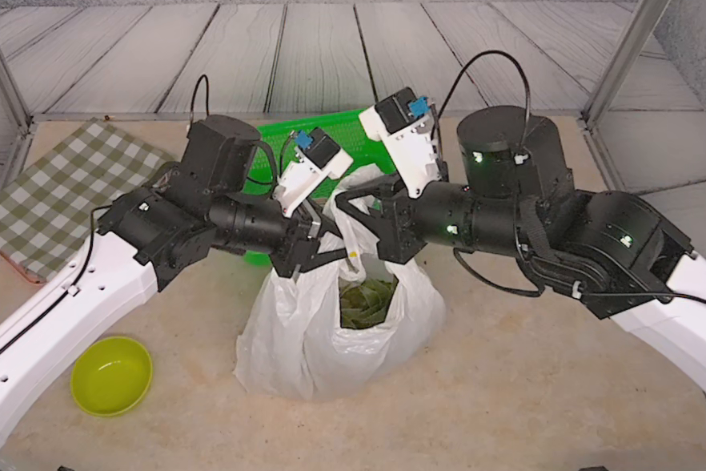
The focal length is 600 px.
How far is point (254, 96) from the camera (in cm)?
124.0
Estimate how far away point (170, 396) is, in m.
0.875
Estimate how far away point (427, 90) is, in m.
1.224
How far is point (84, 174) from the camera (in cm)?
113.9
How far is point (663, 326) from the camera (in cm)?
41.5
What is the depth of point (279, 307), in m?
0.679
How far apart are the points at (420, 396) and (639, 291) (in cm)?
53.2
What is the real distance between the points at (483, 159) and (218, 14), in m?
0.743
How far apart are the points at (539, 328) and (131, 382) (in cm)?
62.1
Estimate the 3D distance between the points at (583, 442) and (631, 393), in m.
0.113
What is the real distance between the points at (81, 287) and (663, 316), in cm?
42.3
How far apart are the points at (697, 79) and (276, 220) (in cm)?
79.5
